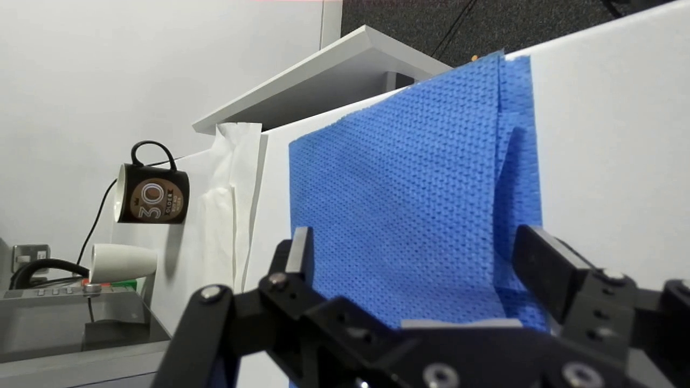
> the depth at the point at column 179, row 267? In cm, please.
57.8 centimetres
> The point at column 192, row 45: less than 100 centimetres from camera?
no
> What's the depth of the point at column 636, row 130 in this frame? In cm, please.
13.3 centimetres
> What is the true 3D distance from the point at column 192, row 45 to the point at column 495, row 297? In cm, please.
156.6 centimetres
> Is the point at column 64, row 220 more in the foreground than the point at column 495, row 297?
no
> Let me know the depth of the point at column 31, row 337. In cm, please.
49.4 centimetres
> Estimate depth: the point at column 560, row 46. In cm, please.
15.6 centimetres
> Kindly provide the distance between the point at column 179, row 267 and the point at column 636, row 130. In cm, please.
58.8 centimetres
